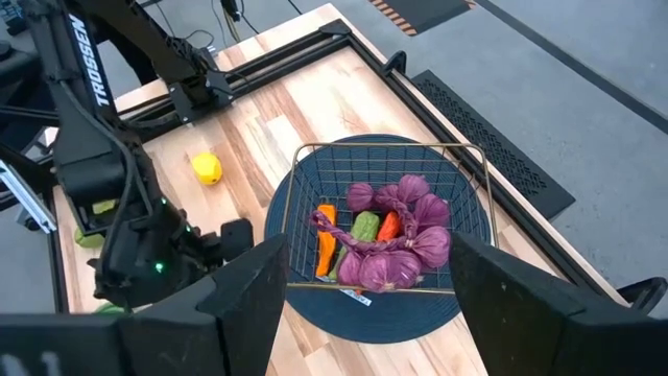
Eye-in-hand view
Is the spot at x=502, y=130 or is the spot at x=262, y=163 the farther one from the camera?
the spot at x=502, y=130

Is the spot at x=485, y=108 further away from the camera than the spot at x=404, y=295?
yes

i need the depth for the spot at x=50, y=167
approx. 71.9 cm

